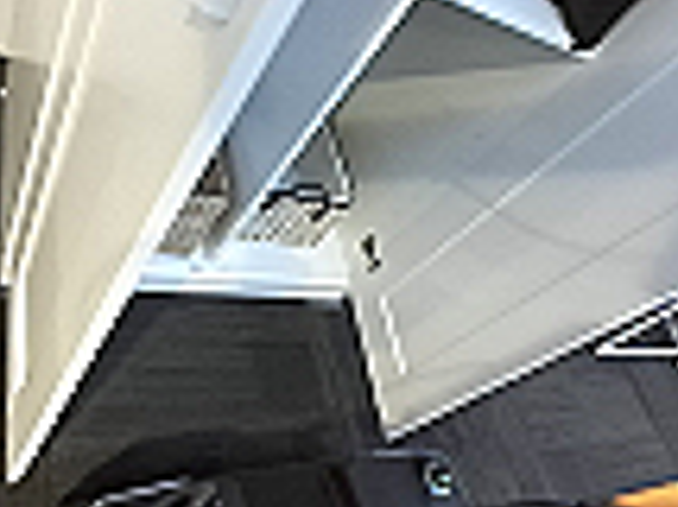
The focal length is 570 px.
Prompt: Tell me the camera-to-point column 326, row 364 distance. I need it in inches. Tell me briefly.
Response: The range from the camera to point column 326, row 364 is 52.9 inches.

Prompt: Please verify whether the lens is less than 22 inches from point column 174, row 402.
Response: no

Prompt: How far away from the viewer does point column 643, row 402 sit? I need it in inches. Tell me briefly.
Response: From the lens, point column 643, row 402 is about 75.3 inches away.

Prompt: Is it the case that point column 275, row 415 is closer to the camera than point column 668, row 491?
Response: yes

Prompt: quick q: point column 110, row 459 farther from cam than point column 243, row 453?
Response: no

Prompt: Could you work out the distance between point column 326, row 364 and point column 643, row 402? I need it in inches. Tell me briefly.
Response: Between point column 326, row 364 and point column 643, row 402, the distance is 46.2 inches.

